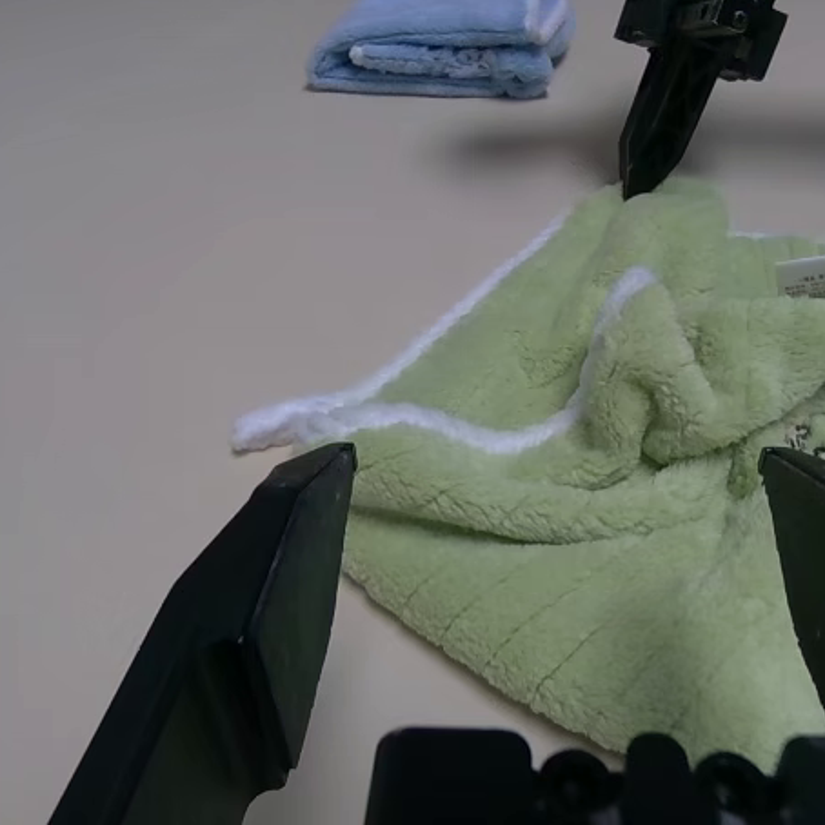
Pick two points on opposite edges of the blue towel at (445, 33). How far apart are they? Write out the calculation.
Real size ~ 17.2 cm
Endpoints: (332, 31), (570, 36)
Size in the image = sqrt((570 - 332)**2 + (36 - 31)**2) = 238 px
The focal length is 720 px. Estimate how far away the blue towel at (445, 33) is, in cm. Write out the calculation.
Distance = focal length * real size / size in the image = 720 * 17.2 / 238 = 52.0 cm
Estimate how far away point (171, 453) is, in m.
0.252
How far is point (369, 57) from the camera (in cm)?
49.3
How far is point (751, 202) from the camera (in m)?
0.376
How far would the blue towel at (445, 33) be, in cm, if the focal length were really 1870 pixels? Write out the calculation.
Distance = focal length * real size / size in the image = 1870 * 17.2 / 238 = 135.1 cm
